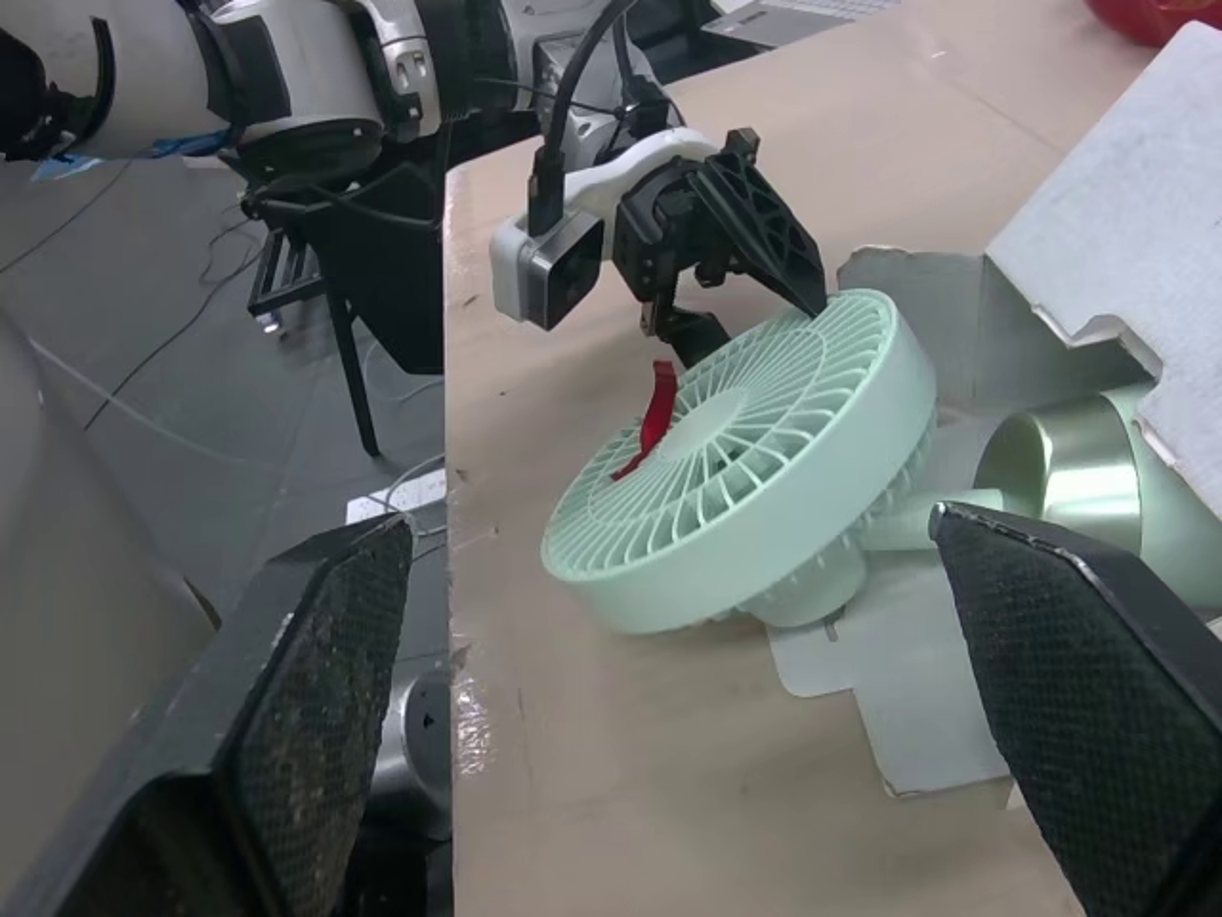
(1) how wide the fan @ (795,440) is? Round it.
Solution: Roughly 0.12 meters.
